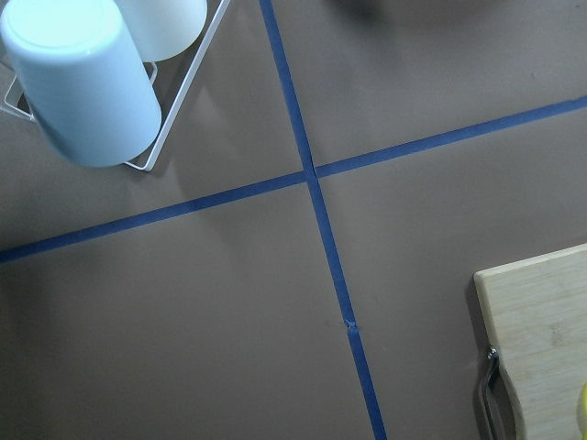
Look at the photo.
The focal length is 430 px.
> Would you say the surface at (407, 91) sits under 240 mm away from the camera? Answer yes or no.
No
> Say the depth of the surface at (419, 82).
It's roughly 403 mm from the lens.
> What distance separates the surface at (463, 368) from the camera?
The depth is 399 mm.
> In this picture, how far from the camera is the surface at (516, 317)?
Roughly 387 mm.
> Distance of the surface at (512, 125) from the lens?
The depth is 403 mm.
